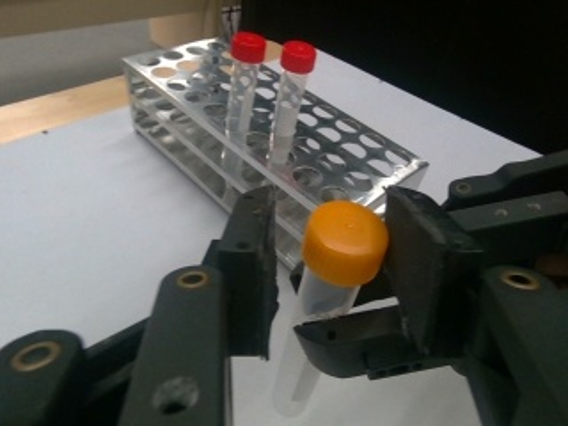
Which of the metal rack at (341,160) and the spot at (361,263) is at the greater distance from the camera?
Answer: The metal rack at (341,160)
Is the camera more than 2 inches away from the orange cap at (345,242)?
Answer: Yep
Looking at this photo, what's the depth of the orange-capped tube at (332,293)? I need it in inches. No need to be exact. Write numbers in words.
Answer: Four inches
